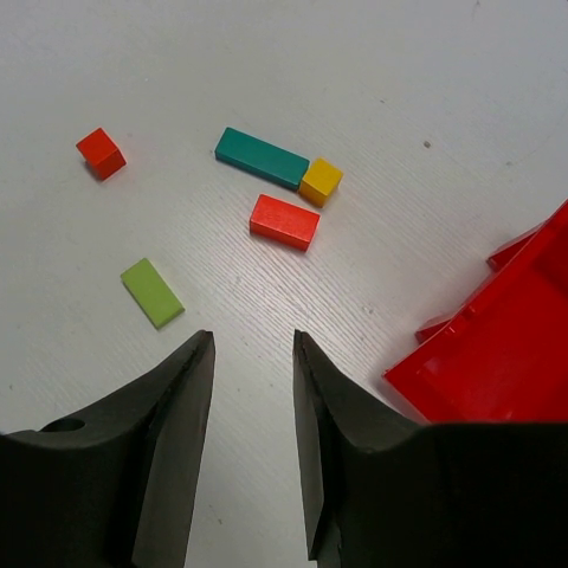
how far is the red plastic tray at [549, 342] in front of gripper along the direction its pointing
Around 12.0 centimetres
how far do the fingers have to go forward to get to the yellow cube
Around 21.5 centimetres
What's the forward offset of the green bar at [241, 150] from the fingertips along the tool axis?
Around 24.8 centimetres
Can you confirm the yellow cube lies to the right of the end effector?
Yes
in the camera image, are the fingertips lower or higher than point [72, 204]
Lower
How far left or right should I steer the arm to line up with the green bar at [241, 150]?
2.1 centimetres left
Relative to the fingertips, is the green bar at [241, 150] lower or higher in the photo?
Higher
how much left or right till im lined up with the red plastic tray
22.6 centimetres right
